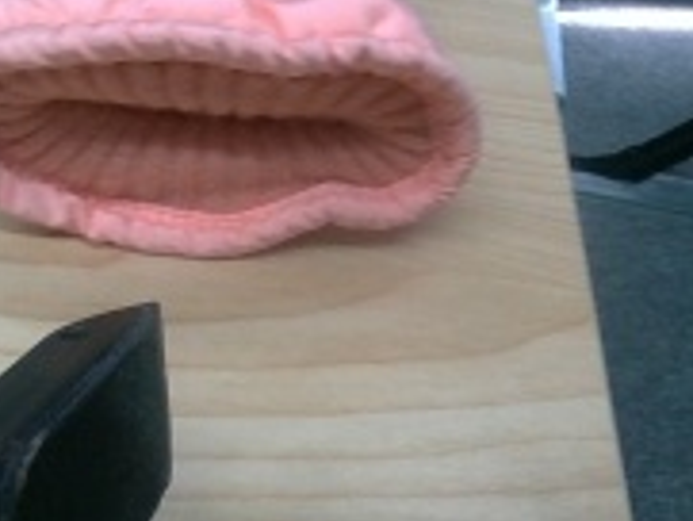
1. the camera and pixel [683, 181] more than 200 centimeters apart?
No
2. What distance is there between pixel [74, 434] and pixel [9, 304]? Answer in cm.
That's roughly 9.1 centimeters.
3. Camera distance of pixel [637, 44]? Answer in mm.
Depth: 1660 millimeters.
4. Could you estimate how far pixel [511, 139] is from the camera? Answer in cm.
About 22.0 centimeters from the camera.
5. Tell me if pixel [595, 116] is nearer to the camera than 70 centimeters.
No
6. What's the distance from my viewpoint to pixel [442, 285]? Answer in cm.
Pixel [442, 285] sits about 17.5 centimeters away.
